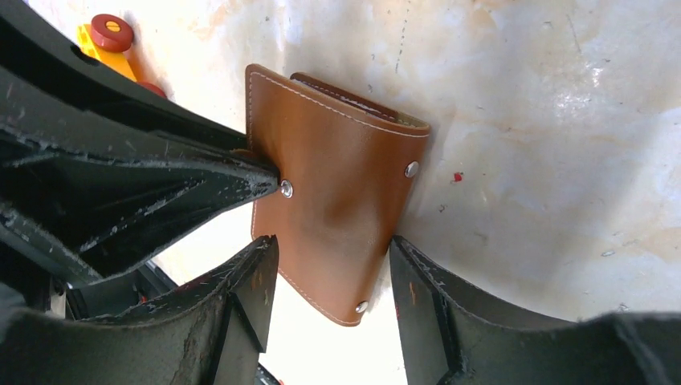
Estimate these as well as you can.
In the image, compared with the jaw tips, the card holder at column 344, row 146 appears higher.
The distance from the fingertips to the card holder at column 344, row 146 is 4 cm.
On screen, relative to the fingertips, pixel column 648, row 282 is lower.
